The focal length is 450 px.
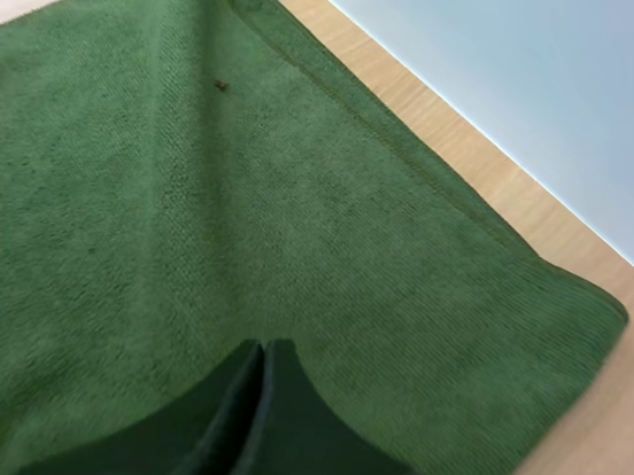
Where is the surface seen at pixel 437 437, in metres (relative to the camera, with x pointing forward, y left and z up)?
(0.192, -0.052, -0.087)

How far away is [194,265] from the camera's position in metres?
0.22

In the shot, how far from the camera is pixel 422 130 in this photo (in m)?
0.26

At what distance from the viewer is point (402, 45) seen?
27.9 centimetres

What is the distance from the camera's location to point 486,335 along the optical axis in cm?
21.1

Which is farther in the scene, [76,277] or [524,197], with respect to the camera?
[524,197]

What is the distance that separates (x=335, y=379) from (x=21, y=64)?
26.6 centimetres

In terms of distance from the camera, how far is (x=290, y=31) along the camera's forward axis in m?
0.29

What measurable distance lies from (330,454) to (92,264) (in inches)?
7.71

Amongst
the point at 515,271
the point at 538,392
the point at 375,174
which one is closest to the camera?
the point at 538,392

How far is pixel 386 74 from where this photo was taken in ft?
0.92

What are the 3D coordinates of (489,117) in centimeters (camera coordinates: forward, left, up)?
(25.4, -9.9, 6.9)

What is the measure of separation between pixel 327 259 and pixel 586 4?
15.6 centimetres

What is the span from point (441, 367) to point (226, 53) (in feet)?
0.73

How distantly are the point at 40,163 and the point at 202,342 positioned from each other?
0.450 ft

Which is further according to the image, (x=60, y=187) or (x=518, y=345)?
(x=60, y=187)

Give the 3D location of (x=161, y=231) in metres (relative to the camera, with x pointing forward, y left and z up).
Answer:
(0.227, 0.080, 0.003)

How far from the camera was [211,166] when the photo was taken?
24.4 cm

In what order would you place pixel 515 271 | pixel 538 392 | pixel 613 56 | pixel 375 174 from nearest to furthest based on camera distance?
pixel 613 56, pixel 538 392, pixel 515 271, pixel 375 174

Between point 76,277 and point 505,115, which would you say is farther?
point 505,115

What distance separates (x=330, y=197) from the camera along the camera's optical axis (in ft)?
0.79

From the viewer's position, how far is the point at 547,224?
23.9 centimetres

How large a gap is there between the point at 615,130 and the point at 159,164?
0.738 feet
